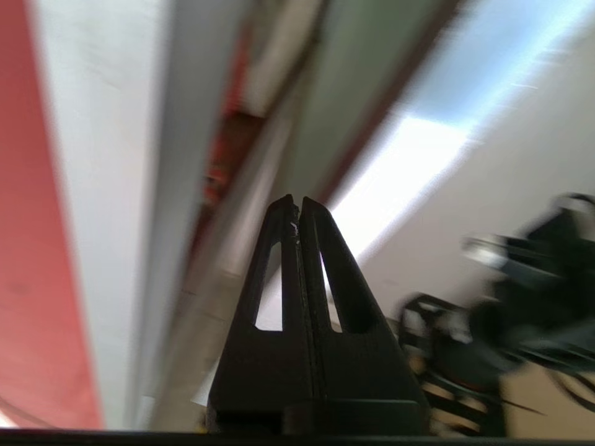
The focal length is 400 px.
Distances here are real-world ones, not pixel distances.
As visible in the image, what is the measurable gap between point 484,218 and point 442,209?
0.090 metres

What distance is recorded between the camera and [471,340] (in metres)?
0.443

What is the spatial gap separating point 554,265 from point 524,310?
0.200 ft

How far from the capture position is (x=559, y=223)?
360mm

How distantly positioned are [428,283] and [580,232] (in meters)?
0.790

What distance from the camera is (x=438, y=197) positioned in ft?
2.972

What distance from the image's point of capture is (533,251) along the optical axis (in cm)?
34.3

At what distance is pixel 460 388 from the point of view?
0.476 meters

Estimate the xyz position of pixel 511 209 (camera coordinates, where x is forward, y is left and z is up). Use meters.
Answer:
(0.881, -0.441, 0.028)

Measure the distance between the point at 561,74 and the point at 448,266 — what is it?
51.0 centimetres

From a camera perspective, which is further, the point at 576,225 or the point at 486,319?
the point at 486,319

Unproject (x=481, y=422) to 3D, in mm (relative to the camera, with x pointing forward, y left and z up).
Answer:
(486, -213, -233)

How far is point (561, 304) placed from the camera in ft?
1.088

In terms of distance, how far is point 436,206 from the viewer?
91.7cm

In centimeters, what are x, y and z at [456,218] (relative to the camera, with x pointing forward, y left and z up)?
(92.8, -34.8, 0.9)

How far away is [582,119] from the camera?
2.360 ft

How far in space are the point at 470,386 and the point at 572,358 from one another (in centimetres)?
11.3

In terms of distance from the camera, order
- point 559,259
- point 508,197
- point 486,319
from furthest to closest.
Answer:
point 508,197, point 486,319, point 559,259

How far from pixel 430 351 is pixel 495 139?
469mm

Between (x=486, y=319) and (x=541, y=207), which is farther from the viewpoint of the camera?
(x=541, y=207)

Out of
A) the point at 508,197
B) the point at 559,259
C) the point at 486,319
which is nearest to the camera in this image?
the point at 559,259

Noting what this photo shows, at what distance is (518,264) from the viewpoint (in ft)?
1.079
